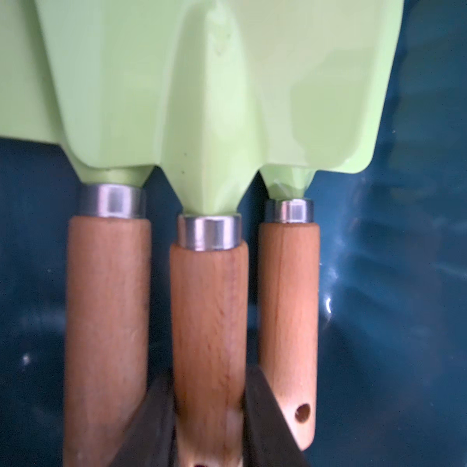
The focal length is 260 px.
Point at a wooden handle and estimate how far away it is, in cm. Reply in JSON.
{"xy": [109, 247], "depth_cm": 6.5}
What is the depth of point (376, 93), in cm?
7.5
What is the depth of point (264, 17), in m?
0.061
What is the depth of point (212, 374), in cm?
6.9
